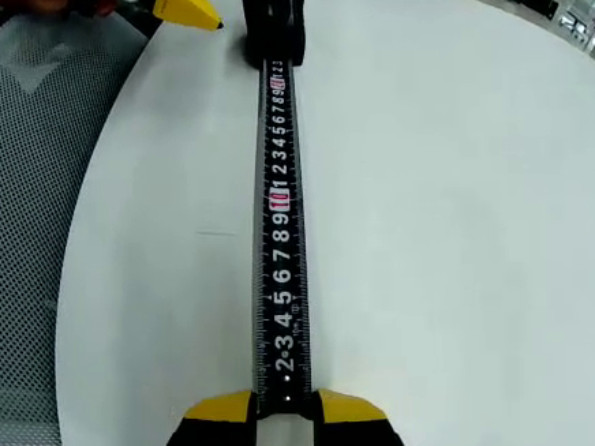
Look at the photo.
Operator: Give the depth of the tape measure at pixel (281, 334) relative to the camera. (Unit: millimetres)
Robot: The tape measure at pixel (281, 334) sits about 120 millimetres away.
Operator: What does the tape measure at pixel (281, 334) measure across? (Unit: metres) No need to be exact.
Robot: About 0.02 metres across.
